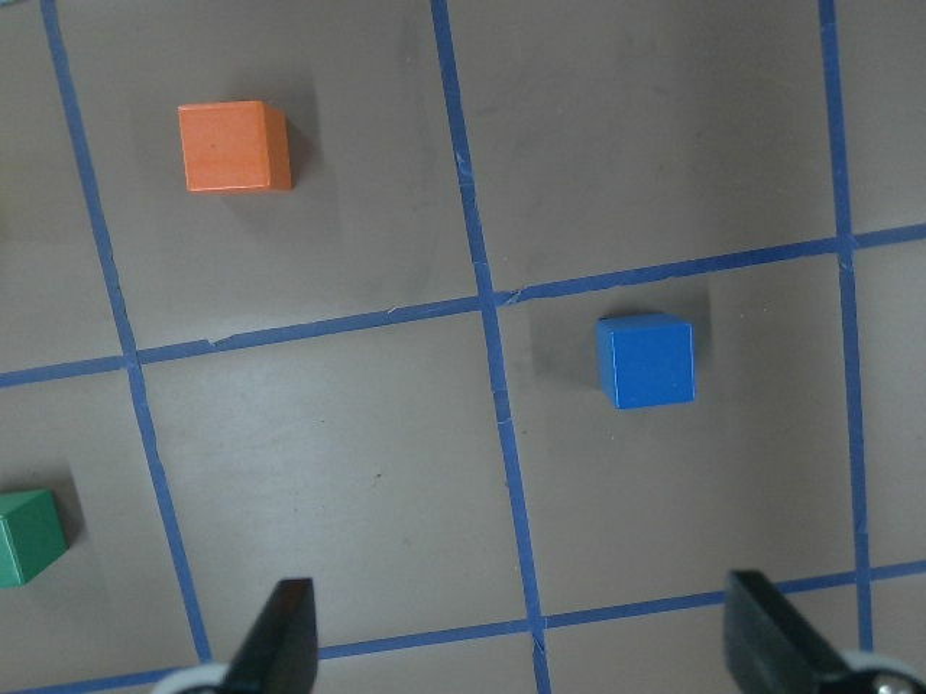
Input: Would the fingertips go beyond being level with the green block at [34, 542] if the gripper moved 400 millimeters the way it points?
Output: Yes
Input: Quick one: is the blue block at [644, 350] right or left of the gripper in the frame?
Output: Right
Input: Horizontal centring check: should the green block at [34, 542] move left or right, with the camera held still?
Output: Right
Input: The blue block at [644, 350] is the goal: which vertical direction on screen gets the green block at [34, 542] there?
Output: Up
